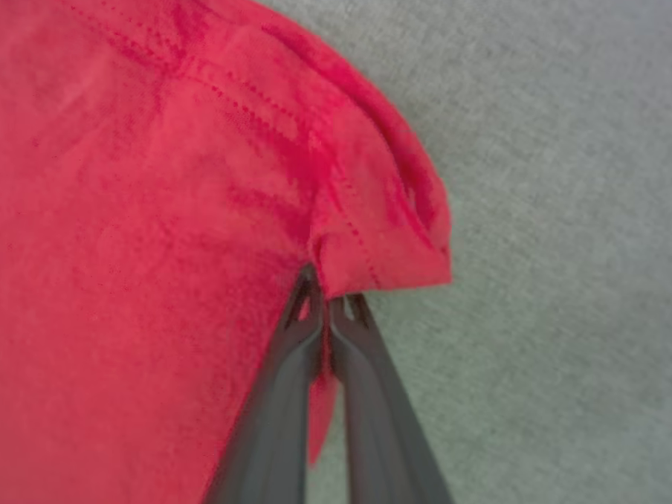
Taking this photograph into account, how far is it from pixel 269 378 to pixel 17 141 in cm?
10.1

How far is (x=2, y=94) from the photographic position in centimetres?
9.5

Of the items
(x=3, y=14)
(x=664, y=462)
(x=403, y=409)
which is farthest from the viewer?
(x=664, y=462)

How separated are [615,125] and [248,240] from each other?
11.3cm

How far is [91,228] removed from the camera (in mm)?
100

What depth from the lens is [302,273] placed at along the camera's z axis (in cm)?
9.9

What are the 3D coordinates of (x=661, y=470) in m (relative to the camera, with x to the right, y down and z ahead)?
(0.114, 0.076, 0.125)

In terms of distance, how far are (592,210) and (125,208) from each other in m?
0.14

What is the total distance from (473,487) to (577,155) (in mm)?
108

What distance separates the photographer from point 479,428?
11.5 centimetres

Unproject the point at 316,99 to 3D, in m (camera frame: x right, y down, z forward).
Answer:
(-0.006, -0.042, 0.099)

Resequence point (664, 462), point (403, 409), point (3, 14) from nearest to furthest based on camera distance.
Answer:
point (403, 409) → point (3, 14) → point (664, 462)

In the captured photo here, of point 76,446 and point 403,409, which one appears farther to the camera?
point 76,446

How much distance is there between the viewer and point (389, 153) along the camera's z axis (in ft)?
0.33

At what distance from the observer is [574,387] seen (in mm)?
116

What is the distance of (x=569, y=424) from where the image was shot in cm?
11.8

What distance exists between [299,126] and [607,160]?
0.09m

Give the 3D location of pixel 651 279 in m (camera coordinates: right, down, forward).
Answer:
(0.098, 0.009, 0.114)

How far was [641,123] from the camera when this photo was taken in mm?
109

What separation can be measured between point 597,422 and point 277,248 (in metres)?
0.12

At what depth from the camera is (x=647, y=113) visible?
10.9 centimetres

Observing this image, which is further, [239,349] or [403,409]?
[239,349]

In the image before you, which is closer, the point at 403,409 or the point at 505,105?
the point at 403,409
